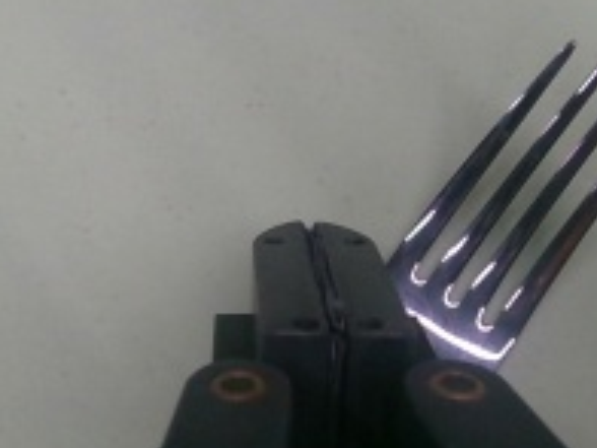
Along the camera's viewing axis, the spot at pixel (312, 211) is 11.9 centimetres out.
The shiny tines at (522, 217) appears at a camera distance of 12.0 centimetres.
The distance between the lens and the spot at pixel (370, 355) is 7.5 centimetres.
